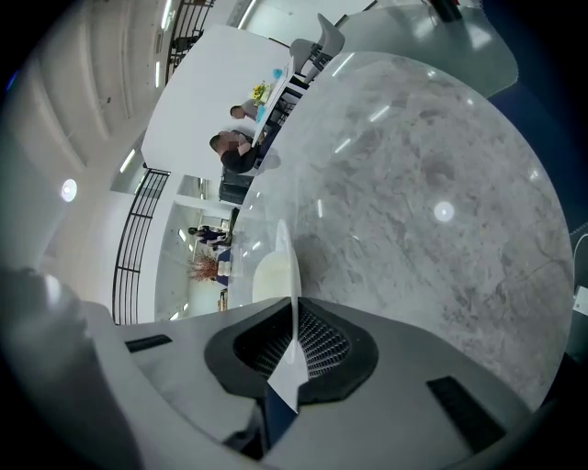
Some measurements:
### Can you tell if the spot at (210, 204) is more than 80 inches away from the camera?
yes

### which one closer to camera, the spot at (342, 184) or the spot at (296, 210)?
the spot at (342, 184)

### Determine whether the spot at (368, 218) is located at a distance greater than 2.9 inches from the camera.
yes

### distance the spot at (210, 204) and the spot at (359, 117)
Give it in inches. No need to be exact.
178 inches

